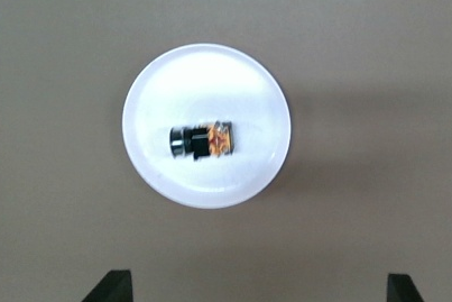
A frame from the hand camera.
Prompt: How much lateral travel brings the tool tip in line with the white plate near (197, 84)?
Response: Should be 91 mm left.

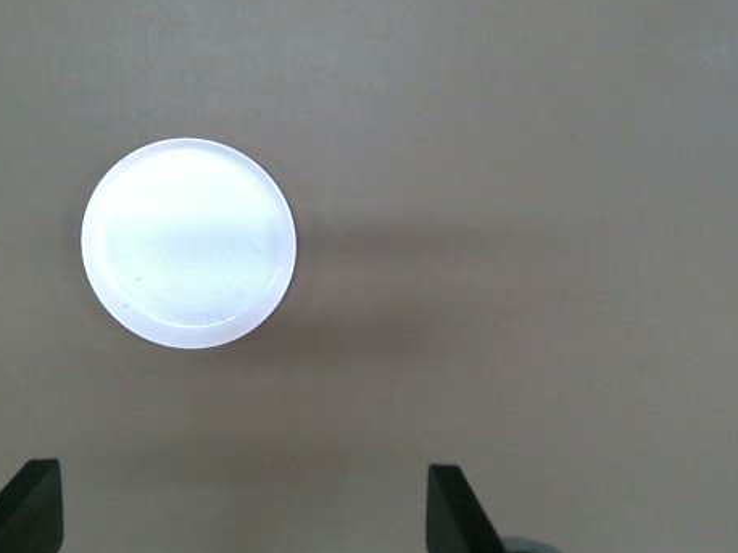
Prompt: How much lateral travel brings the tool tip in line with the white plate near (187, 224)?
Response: Should be 76 mm left.

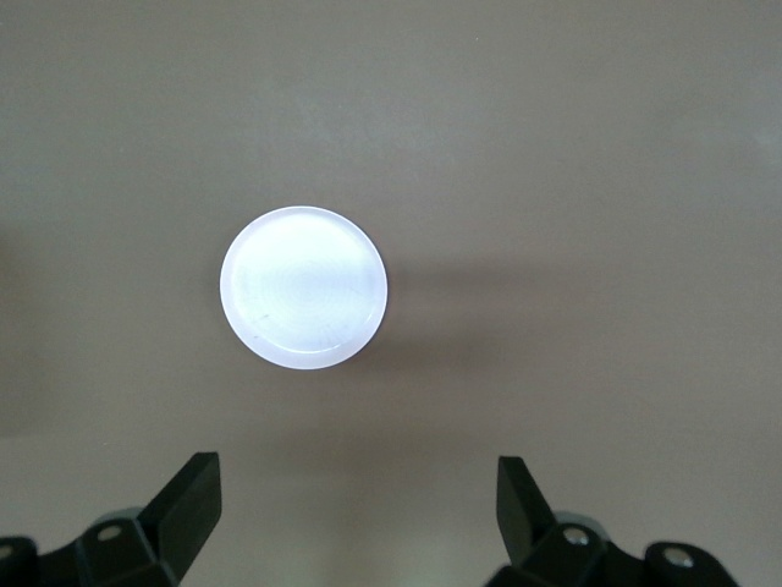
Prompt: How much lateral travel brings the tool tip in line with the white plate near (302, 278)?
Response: Should be 90 mm left.

